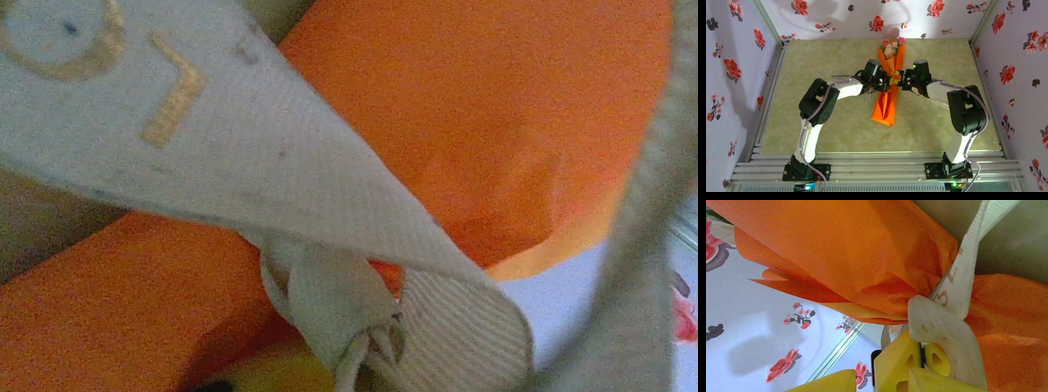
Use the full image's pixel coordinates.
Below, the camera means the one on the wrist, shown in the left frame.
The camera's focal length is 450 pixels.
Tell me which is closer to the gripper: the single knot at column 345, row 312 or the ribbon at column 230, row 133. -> The single knot is nearest.
